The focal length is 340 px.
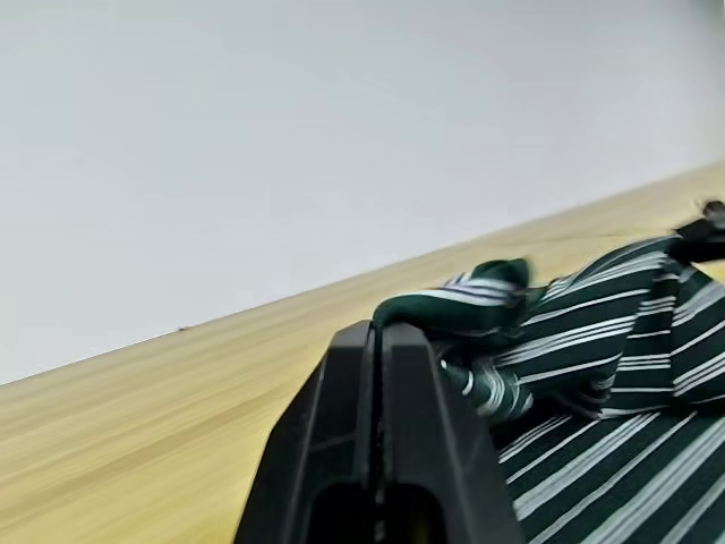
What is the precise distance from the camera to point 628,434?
0.201 m

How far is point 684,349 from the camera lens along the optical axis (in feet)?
0.674

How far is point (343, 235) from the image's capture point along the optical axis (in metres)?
0.844

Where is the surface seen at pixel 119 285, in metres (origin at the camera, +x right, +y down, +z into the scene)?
(-0.462, -0.015, 0.633)

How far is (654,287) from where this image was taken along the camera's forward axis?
208mm

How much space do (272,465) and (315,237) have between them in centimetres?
78.0

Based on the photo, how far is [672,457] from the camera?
0.184 metres

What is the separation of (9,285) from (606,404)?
2.672 feet

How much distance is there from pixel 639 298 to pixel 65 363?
31.90 inches

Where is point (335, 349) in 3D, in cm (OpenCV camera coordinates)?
(-0.8, 1.2, 7.5)

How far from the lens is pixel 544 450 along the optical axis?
0.200 m

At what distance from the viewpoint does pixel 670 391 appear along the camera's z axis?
0.208 metres

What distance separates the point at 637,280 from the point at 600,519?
5.04 inches

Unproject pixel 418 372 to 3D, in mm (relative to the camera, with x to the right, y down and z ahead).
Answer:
(10, 16, 68)

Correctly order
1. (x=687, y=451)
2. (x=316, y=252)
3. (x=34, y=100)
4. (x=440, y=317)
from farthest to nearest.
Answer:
(x=316, y=252) > (x=34, y=100) > (x=687, y=451) > (x=440, y=317)

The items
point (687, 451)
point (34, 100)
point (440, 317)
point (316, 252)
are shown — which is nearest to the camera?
point (440, 317)

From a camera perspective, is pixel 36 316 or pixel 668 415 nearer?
pixel 668 415

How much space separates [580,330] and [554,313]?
0.62 inches

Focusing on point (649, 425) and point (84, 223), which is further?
point (84, 223)

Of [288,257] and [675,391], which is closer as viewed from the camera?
[675,391]

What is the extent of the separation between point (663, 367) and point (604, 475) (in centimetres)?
8.1

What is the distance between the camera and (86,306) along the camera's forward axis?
61.0 centimetres

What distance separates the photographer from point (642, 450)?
190 millimetres
